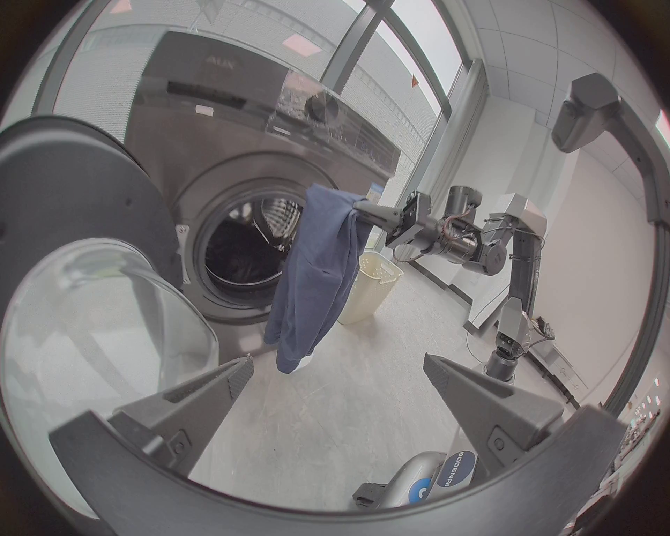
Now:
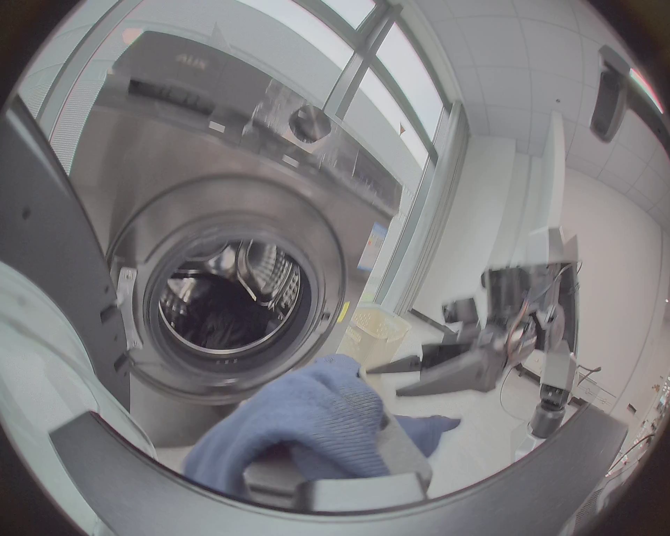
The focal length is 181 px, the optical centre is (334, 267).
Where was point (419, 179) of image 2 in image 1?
[430, 132]
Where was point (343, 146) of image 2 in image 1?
[348, 123]
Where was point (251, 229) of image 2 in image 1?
[274, 191]
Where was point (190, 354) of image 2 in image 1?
[222, 287]
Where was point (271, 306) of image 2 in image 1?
[282, 248]
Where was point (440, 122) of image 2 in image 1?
[457, 77]
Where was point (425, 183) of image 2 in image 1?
[436, 136]
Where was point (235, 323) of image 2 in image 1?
[253, 263]
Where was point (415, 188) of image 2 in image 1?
[425, 139]
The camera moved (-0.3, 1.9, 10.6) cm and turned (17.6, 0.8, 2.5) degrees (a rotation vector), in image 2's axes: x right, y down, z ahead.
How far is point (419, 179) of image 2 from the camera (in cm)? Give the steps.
Match in image 1: (430, 132)
Lens distortion: too large to triangulate
Depth by eye ≈ 192.7 cm
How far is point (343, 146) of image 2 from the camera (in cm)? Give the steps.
Match in image 1: (348, 123)
Lens distortion: too large to triangulate
Depth by eye ≈ 27.4 cm
